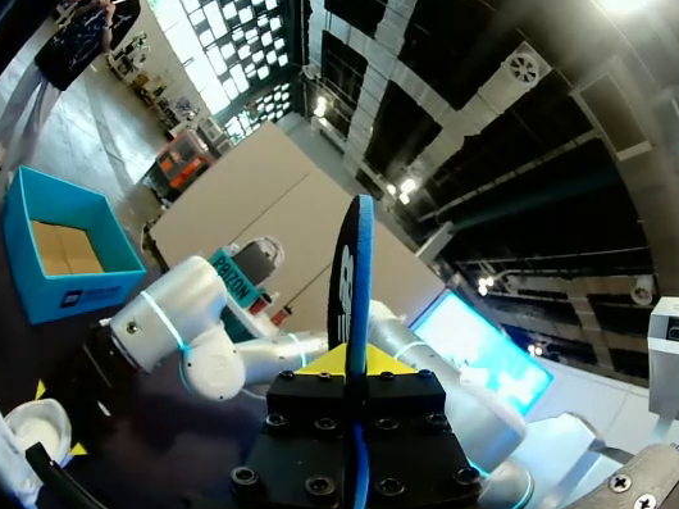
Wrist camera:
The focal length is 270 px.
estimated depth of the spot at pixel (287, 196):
7.8 ft
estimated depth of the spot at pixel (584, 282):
14.4 ft
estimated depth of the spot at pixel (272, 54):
21.0 ft
